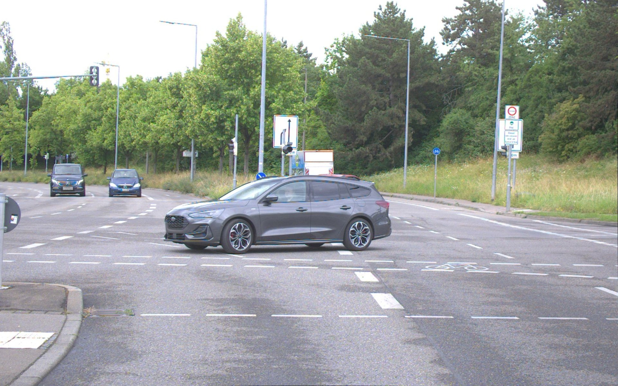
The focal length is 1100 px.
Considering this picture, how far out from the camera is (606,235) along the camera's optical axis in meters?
29.5

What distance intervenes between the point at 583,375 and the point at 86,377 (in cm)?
372

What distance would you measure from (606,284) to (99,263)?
7803mm

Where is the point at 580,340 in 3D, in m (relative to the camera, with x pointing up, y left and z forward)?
(-1.40, -2.53, 10.21)

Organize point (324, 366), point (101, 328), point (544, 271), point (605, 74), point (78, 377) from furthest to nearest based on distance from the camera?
point (605, 74), point (544, 271), point (101, 328), point (324, 366), point (78, 377)

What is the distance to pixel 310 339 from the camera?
394 inches

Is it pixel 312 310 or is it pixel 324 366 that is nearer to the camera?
pixel 324 366

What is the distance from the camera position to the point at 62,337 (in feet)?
31.8

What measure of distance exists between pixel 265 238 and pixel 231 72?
44.9m

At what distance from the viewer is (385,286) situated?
14.7 metres

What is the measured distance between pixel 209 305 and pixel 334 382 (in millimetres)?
4597

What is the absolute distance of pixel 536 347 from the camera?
32.0 ft

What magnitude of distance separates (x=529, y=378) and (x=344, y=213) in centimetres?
1320

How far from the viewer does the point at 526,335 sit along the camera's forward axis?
10320mm

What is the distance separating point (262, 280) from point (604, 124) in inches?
2350

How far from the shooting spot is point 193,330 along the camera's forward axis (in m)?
10.4

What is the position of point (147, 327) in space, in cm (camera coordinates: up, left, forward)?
(-133, 155, 1072)

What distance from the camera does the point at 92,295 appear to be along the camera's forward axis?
1281 cm

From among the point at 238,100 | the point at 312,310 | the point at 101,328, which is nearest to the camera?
the point at 101,328

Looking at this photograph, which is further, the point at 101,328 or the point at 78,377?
the point at 101,328

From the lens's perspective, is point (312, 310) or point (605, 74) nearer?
point (312, 310)

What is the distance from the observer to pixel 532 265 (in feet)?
62.0

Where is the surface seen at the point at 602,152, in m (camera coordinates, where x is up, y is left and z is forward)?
(2.34, -18.87, 70.45)
